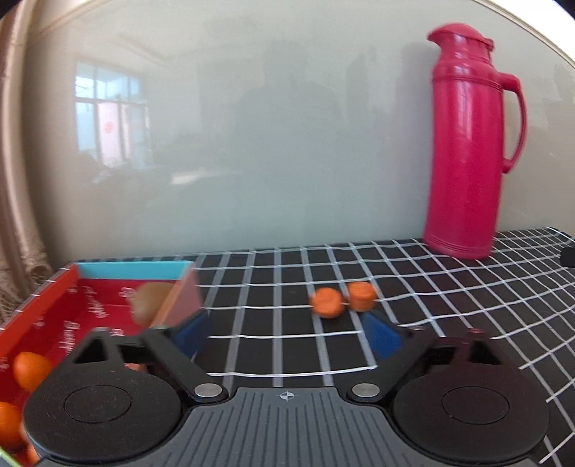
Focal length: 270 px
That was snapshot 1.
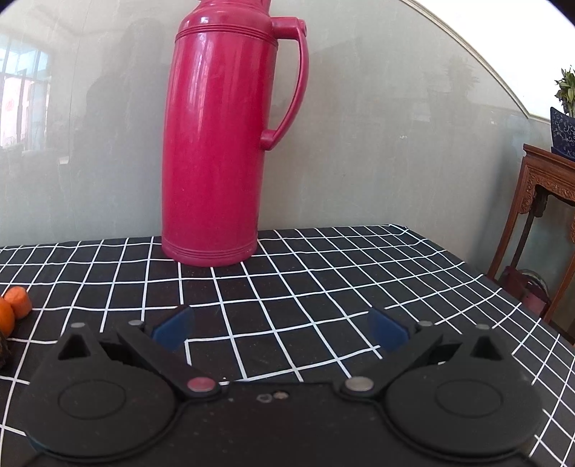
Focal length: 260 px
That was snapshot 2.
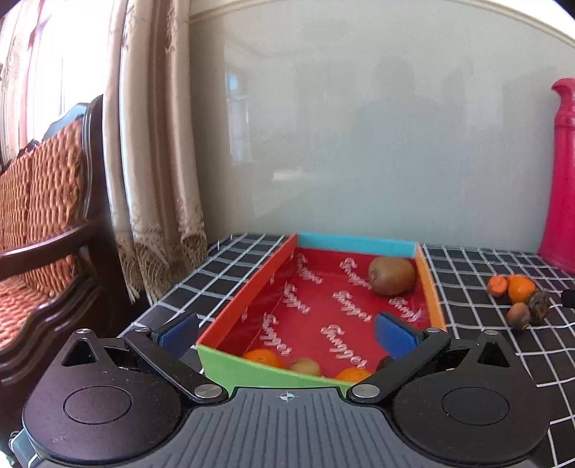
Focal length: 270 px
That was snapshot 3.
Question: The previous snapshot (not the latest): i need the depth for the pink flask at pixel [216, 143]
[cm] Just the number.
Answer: 27.2

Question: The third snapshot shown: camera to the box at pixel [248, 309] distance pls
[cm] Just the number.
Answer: 24.2

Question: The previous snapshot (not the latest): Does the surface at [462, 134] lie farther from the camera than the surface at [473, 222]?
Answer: no

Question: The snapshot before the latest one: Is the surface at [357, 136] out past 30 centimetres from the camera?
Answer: yes

